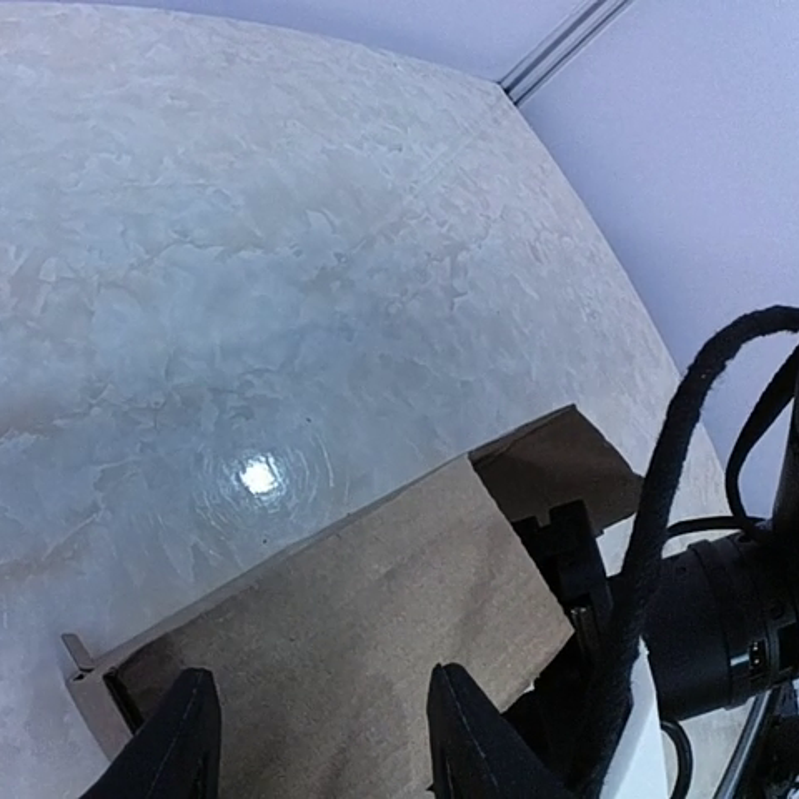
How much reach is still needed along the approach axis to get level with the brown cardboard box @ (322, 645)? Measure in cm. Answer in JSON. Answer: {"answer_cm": 1.9}
